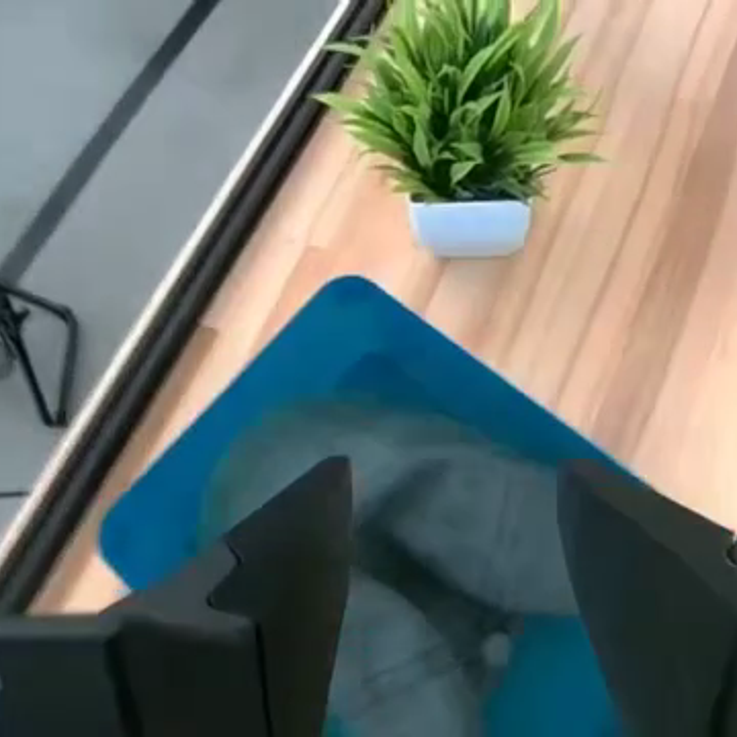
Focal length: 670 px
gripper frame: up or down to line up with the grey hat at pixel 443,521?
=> Down.
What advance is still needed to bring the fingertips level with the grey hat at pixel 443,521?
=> 16.7 centimeters.
